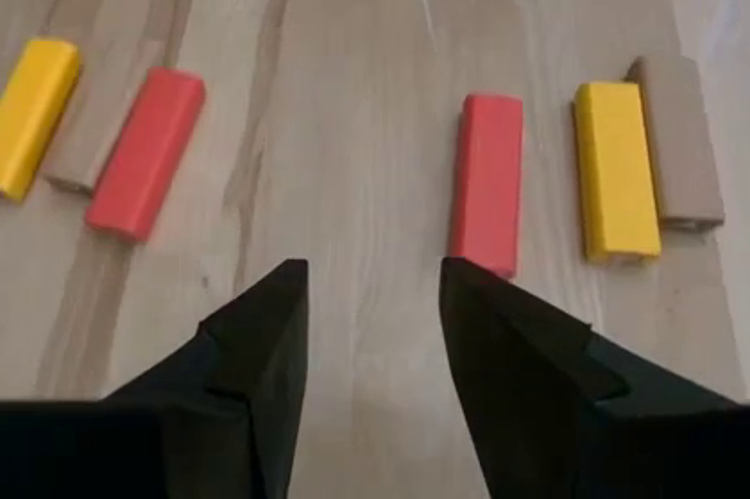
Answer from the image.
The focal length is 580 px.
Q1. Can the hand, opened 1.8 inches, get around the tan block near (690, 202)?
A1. Yes.

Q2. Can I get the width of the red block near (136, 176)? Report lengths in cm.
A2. 2.5 centimetres.

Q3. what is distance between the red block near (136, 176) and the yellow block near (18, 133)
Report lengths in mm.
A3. 59 millimetres.

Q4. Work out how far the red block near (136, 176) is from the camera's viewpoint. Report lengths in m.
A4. 0.236 metres.

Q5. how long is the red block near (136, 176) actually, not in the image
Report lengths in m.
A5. 0.074 metres.

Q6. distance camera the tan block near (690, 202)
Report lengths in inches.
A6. 8.7 inches.

